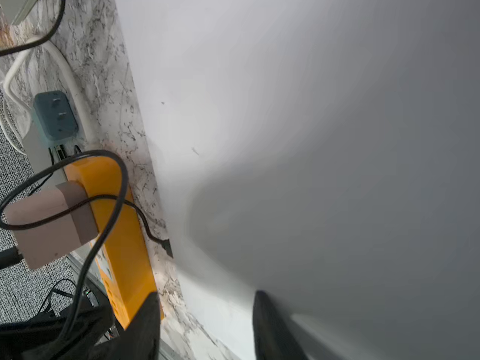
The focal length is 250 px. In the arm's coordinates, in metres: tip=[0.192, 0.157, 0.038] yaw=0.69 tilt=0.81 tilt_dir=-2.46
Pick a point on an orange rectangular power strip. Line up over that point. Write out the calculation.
Orange rectangular power strip: at (123, 259)
Spot straight below the gripper: (240, 281)
Error right in the picture ≈ -0.112 m
Error up in the picture ≈ -0.066 m, ignoring height (the point only appears above the landing spot because of the viewpoint)
Picture right, in the arm's axes = (cos(yaw), sin(yaw)) = (cos(0.69), sin(0.69)) = (0.771, 0.637)
Picture up, in the arm's axes = (-sin(yaw), cos(yaw)) = (-0.637, 0.771)
Move = error right * picture right + error up * picture up = -0.112 * (0.771, 0.637) + (-0.066) * (-0.637, 0.771) = (-0.044, -0.122) m
New position = tip + move = (0.192, 0.157) + (-0.044, -0.122) = (0.148, 0.035) m
Length of the move = sqrt((-0.044)^2 + (-0.122)^2) = 0.130 m
Already lined up (within 0.02 m)? 0.130 >= 0.02, so no
